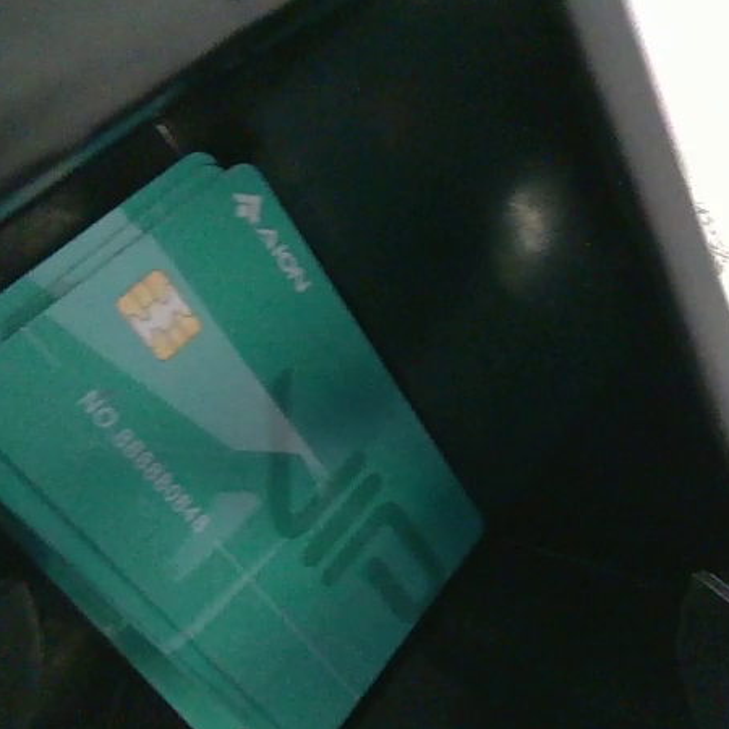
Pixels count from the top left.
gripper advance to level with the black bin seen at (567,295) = 1.0 centimetres
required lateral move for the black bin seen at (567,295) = right
